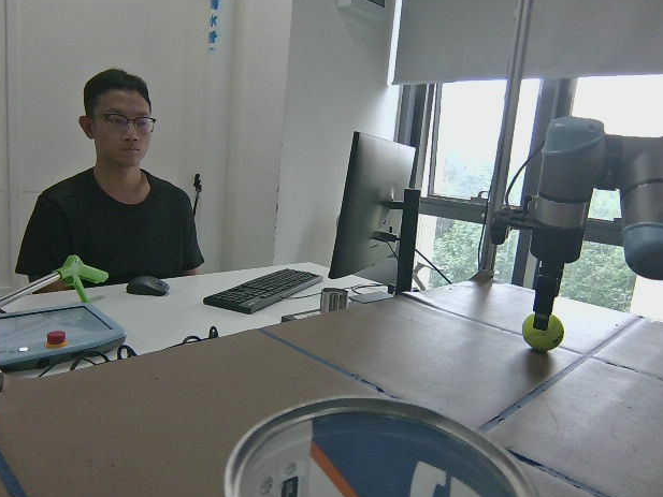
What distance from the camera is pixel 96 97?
1.34 meters

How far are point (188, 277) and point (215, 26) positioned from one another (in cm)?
158.6

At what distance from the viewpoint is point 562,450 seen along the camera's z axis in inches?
21.33

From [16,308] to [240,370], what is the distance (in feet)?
2.24

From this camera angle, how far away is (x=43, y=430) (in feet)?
1.61

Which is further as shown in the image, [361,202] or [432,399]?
[361,202]

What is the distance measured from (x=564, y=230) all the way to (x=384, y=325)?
356 millimetres

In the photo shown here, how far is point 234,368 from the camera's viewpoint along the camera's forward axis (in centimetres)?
67.3

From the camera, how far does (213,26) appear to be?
2.56 m

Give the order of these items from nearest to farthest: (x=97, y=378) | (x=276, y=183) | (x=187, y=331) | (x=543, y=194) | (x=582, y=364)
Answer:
(x=97, y=378)
(x=543, y=194)
(x=582, y=364)
(x=187, y=331)
(x=276, y=183)

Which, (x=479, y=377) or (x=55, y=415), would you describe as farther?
(x=479, y=377)

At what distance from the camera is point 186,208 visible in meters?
1.64

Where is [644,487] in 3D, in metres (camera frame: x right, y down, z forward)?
(0.307, 0.236, 0.483)

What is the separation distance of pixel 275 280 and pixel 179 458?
1.06 meters

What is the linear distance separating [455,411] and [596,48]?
2.37m

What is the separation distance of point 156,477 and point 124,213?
115.4 centimetres

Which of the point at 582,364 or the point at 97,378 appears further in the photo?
the point at 582,364

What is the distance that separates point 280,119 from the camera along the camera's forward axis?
2.46 m

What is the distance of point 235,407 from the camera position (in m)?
0.57

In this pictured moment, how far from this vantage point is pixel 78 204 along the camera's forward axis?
138.5 centimetres

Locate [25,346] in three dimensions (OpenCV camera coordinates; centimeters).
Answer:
(-52.8, 16.9, 85.9)

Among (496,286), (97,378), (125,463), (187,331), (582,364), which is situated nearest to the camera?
(125,463)

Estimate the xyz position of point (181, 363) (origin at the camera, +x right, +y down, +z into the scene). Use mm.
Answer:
(-204, 156, 676)
